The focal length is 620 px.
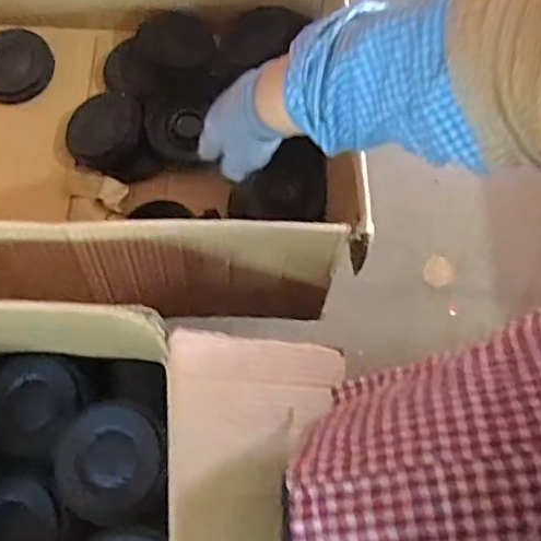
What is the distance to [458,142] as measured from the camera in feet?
1.218

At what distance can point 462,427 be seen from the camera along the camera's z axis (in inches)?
14.99

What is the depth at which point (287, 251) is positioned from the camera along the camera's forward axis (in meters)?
0.609

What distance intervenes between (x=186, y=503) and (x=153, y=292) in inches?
10.02

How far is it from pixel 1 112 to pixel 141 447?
58.6 centimetres

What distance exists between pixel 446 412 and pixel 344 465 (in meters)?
0.071

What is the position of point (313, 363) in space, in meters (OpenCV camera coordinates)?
(0.039, 0.089, 0.607)

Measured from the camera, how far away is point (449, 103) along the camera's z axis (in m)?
0.363

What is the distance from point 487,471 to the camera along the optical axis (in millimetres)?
359

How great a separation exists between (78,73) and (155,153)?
0.692ft

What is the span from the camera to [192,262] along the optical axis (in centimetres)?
62.8

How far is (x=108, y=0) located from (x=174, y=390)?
0.702m

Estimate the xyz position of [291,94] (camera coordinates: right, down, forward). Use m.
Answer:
(0.014, -0.132, 0.459)

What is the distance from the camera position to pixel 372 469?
37.8 centimetres

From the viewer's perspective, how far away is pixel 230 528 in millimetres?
500

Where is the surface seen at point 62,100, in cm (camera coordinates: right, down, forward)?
(-32.9, -26.8, 94.4)

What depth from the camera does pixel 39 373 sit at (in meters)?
0.709

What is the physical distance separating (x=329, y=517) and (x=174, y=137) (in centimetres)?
64.1
